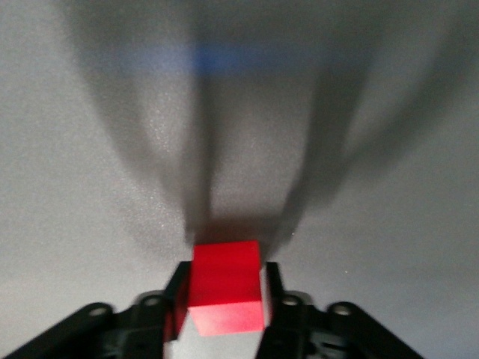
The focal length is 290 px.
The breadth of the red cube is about 1.3 inches.
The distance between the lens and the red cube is 5.4 inches.
